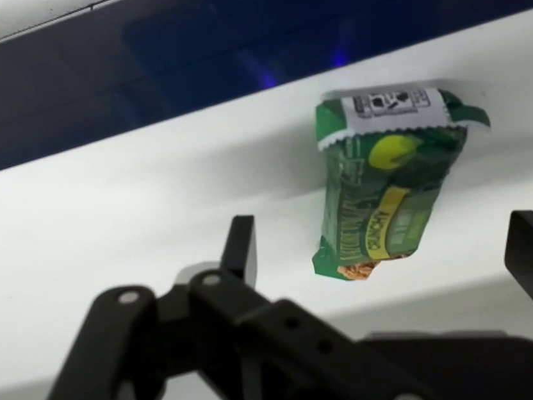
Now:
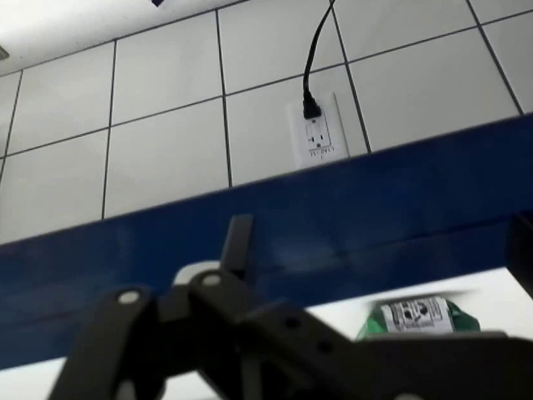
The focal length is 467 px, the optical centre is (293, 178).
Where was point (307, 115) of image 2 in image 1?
hidden
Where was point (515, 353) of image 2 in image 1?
on the gripper
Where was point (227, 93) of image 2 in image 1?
hidden
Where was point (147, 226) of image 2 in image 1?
[27, 46]
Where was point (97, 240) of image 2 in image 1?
out of view
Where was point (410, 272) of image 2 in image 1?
[379, 38]
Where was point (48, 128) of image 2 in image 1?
hidden
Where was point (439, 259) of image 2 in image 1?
[423, 17]
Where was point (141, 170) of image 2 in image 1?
hidden
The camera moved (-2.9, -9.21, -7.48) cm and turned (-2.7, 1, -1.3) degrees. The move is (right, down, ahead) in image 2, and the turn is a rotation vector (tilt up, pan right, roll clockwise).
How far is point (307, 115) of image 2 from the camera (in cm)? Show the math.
Same point in image 1: hidden, so can't triangulate
Depth by eye ≈ 69.0 cm
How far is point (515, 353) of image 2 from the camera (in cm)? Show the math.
Same point in image 1: it moves with the camera, so can't triangulate
Depth by eye ≈ 8.9 cm
